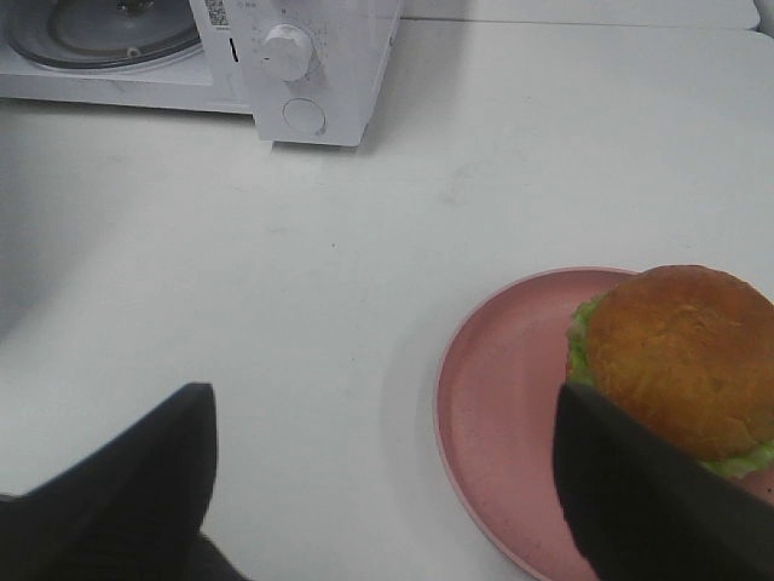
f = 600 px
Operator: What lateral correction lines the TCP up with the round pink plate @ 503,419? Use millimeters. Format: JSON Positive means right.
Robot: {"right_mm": 74}
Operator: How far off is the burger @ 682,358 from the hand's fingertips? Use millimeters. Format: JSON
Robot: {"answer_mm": 193}
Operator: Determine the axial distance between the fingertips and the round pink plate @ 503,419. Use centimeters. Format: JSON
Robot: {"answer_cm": 20.7}
